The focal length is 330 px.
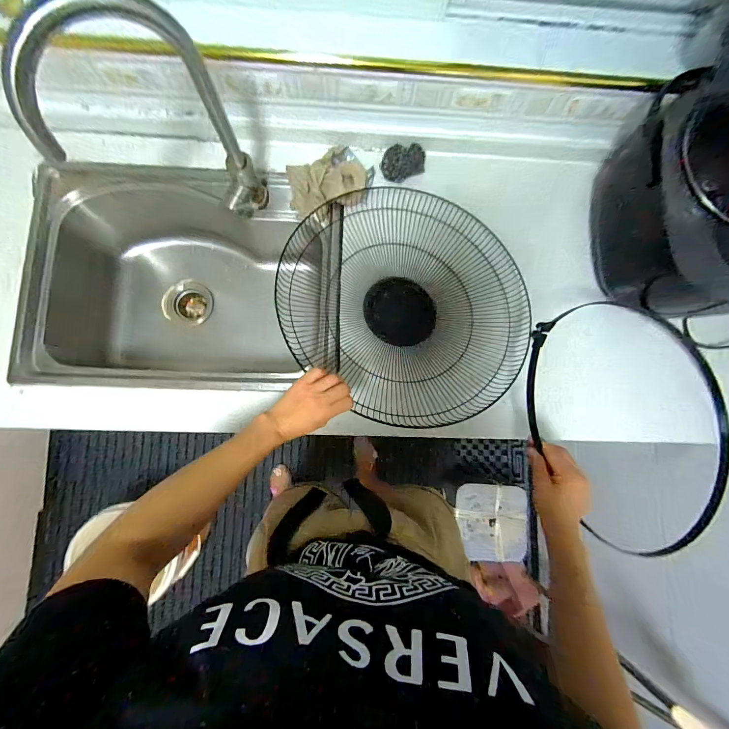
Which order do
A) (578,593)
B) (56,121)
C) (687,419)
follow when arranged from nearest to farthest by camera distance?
(578,593)
(56,121)
(687,419)

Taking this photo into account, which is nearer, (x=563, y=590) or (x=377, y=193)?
(x=563, y=590)

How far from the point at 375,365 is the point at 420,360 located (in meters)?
0.083

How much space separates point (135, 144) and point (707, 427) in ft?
4.054

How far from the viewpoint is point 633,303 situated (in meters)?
0.608

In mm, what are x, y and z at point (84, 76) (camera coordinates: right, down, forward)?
(-473, -486, 563)

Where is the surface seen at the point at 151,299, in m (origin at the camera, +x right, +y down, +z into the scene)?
(-0.539, -0.164, 0.839)

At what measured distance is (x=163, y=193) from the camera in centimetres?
71.6

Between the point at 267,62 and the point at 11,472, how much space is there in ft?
4.230

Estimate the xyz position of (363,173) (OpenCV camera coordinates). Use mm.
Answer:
(-1, -357, 626)

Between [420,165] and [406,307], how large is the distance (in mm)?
294

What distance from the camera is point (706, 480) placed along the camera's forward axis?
2.116 ft

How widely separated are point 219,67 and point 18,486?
128.4cm

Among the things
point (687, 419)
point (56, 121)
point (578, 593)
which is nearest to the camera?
point (578, 593)

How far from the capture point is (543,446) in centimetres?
48.3

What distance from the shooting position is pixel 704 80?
1.695 feet

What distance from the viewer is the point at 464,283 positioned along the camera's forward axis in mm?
656

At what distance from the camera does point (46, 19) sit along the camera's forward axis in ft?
0.990

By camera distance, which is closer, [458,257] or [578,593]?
[578,593]

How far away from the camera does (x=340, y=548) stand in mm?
340

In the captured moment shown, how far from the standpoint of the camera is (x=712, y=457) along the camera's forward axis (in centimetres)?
64.1

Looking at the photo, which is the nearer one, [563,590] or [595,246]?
[563,590]

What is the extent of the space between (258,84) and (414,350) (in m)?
0.534
